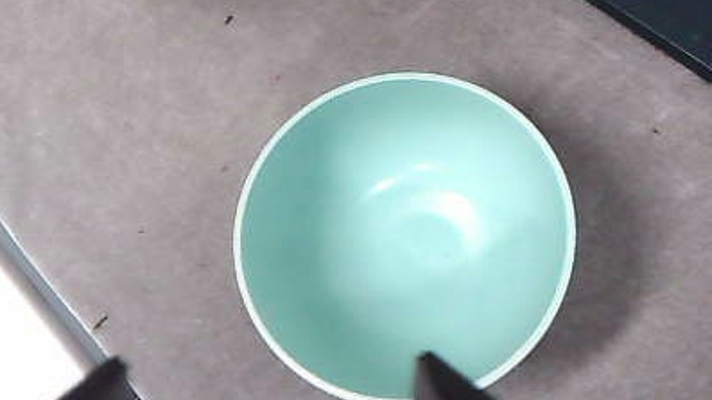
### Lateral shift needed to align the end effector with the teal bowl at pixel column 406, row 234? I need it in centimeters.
right 5.6 cm

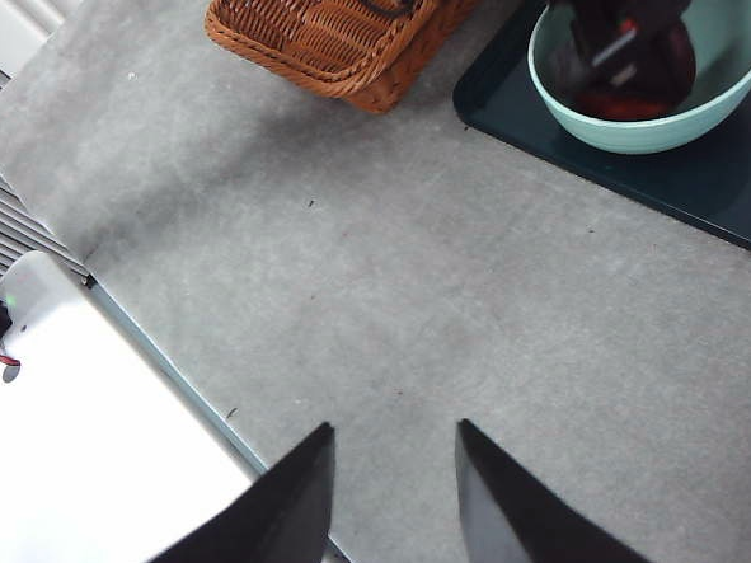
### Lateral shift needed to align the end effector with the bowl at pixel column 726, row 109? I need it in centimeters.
right 16.0 cm

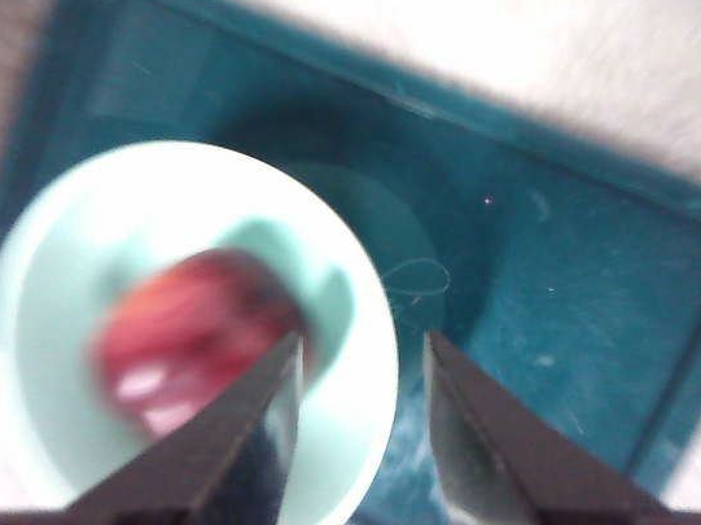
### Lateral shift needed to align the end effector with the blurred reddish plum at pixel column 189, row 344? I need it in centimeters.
left 4.9 cm

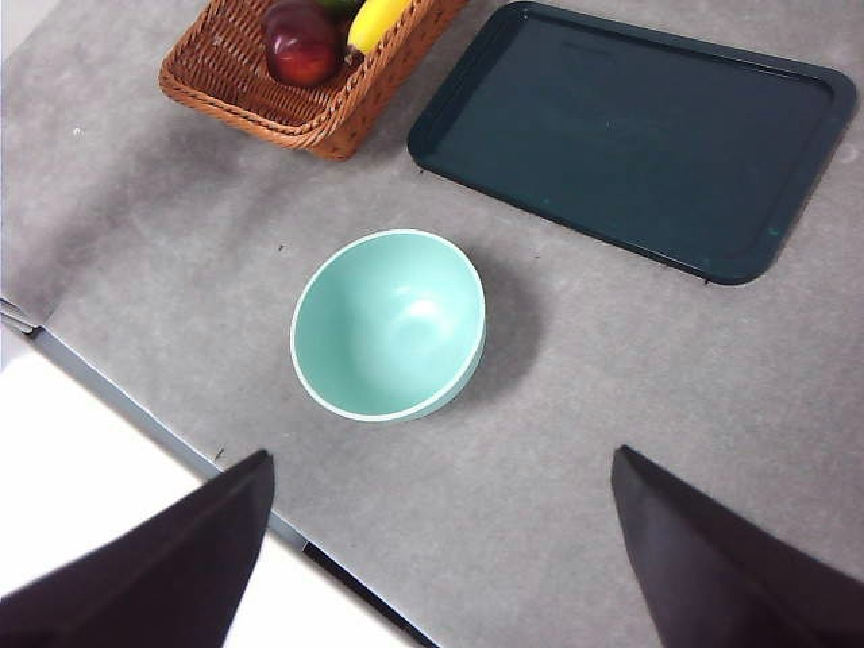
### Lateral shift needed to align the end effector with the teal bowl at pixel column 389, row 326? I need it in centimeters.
left 3.5 cm

